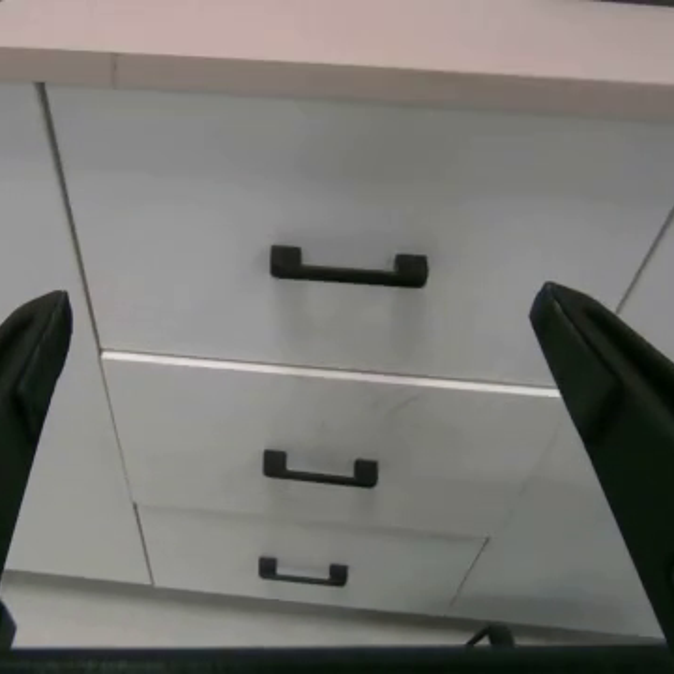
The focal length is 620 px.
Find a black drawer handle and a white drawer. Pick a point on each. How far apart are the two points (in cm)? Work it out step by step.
Black drawer handle: pixel (336, 573), depth ≈ 70.0 cm
White drawer: pixel (407, 570), depth ≈ 69.0 cm
Offset in the image plane ≈ 7.9 cm
Depth offset = 70.0 - 69.0 = 1.0 cm
Straight-line distance = sqrt(offset in the image plane^2 + depth offset^2) = sqrt(7.9^2 + 1.0^2) = 8.0 cm
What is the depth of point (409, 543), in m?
0.650
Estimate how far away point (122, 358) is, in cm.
49.3
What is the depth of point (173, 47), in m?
0.324
